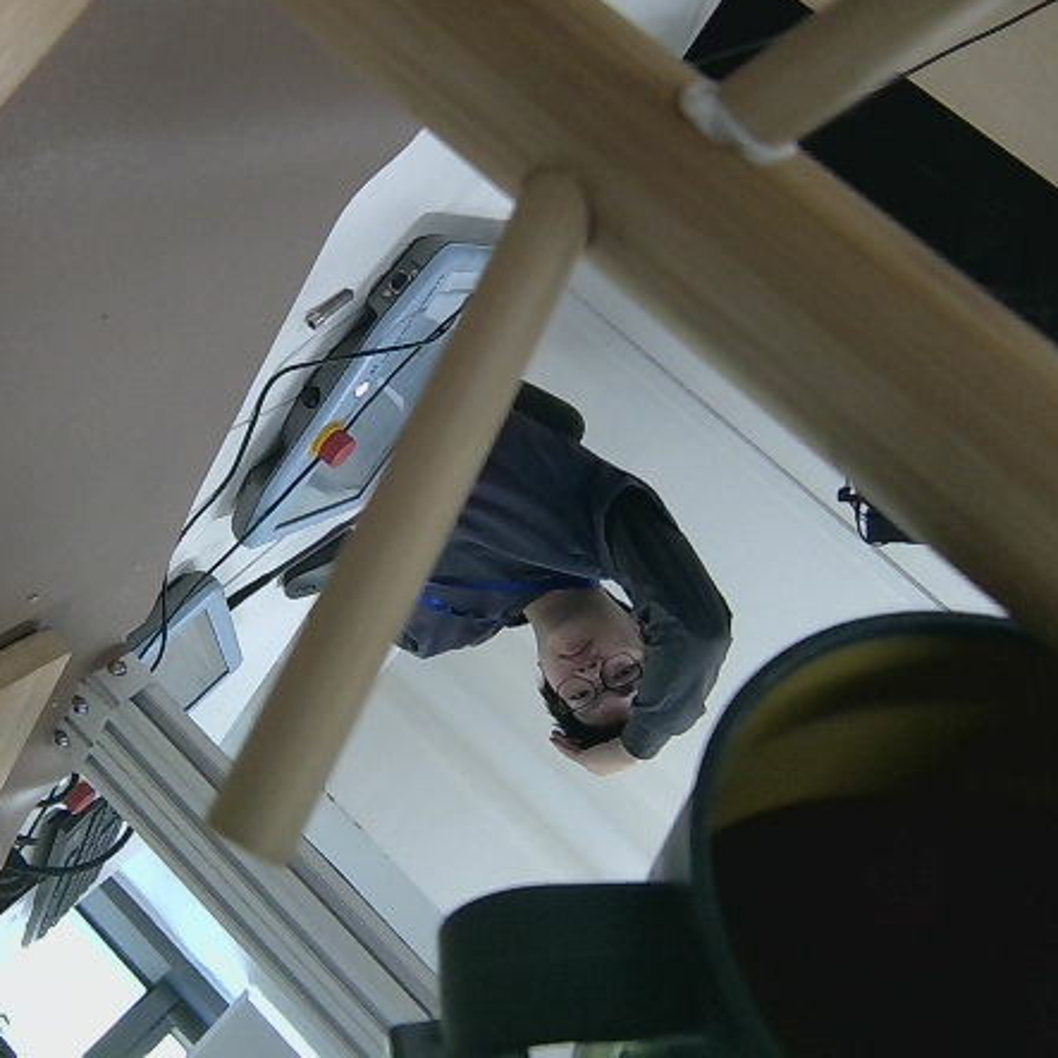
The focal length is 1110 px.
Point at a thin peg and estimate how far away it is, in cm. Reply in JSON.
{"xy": [402, 512], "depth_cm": 11.7}
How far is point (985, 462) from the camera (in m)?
0.111
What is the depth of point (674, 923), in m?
0.117
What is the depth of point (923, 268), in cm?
11.5
